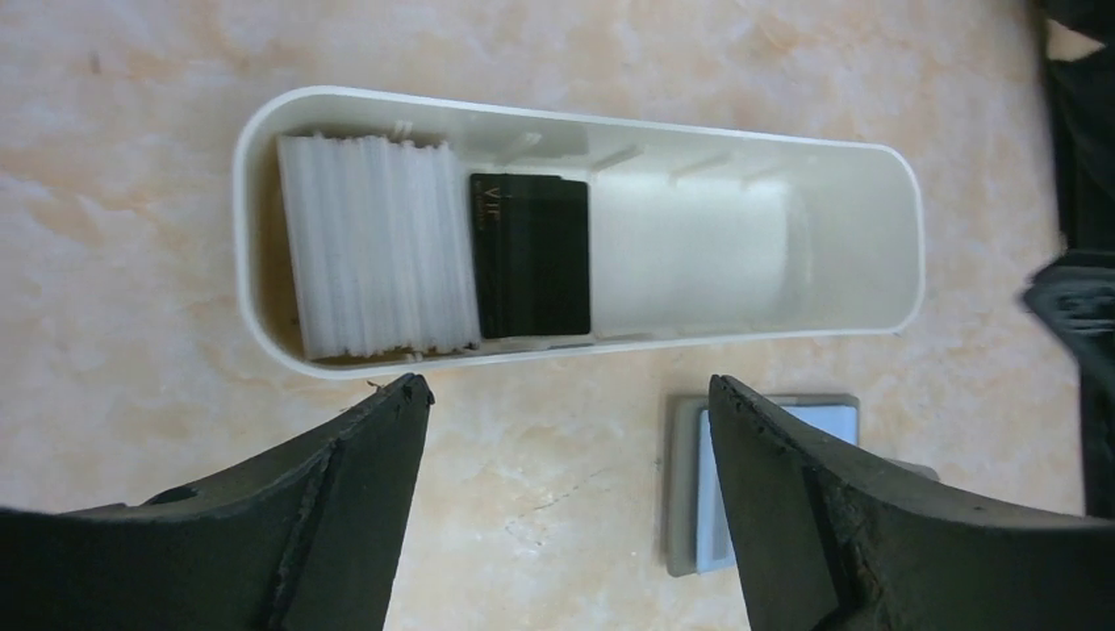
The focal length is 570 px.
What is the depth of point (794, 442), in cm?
9.7
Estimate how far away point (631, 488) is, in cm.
33.3
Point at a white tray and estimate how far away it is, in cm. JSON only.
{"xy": [756, 235], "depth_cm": 37.1}
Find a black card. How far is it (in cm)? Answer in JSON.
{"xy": [527, 207], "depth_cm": 30.4}
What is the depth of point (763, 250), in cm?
37.4
